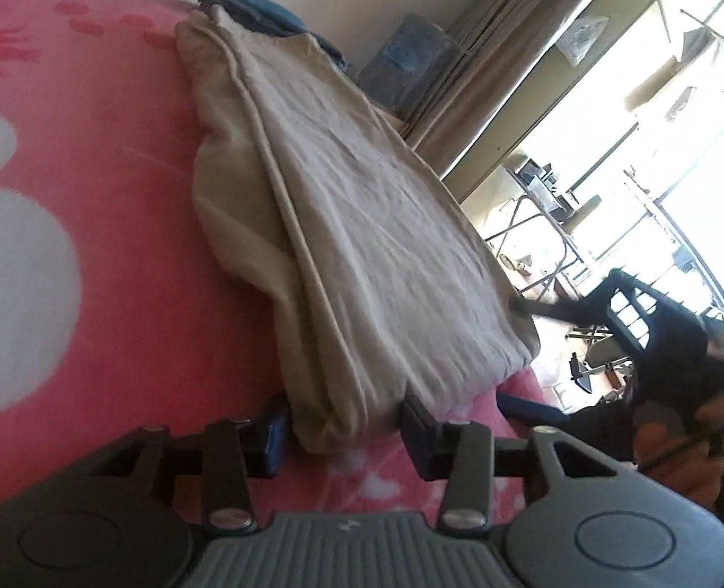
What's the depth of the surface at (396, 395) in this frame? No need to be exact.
14 cm

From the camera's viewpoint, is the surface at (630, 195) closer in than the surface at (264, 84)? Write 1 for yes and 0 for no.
0

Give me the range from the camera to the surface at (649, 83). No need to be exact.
142 cm

